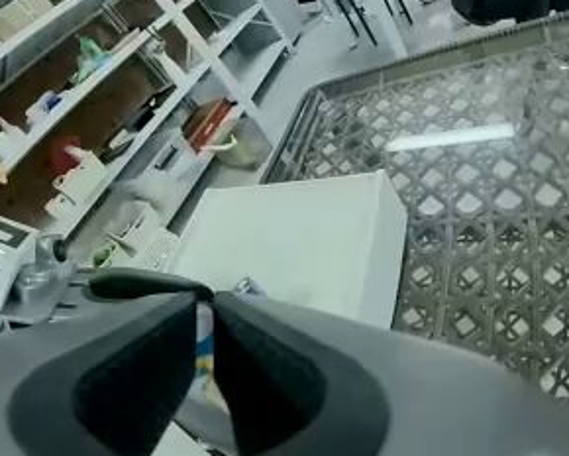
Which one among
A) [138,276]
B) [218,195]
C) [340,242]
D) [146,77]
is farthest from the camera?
[146,77]

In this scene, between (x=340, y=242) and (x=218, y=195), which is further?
(x=218, y=195)

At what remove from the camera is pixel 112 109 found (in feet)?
5.941

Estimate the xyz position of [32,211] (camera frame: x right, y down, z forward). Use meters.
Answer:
(-1.592, -0.018, 1.471)

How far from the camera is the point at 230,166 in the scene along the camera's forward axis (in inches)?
72.80

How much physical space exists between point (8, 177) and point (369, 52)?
259.5cm

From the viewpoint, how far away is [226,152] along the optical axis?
1672 millimetres

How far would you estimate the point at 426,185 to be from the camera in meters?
0.358

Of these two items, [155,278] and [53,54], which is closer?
[155,278]

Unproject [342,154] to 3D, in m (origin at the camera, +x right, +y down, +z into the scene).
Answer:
(0.094, -0.113, 0.466)

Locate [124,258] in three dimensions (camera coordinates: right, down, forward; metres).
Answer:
(-0.809, 0.191, 1.405)

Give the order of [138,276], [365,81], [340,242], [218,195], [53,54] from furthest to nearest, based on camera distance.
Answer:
[53,54] > [365,81] > [218,195] > [340,242] > [138,276]

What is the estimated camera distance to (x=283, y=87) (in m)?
2.221

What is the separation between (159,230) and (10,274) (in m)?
1.432

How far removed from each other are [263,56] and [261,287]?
105.63 inches

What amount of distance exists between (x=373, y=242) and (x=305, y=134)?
1.128ft

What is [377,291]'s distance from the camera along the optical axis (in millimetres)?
252

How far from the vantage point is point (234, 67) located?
2.594 m

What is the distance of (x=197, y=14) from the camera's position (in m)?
2.299

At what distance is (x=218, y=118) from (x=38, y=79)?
52.22 inches

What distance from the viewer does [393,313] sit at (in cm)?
28.6

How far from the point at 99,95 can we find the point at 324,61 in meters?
1.794

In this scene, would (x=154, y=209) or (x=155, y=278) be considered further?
(x=154, y=209)
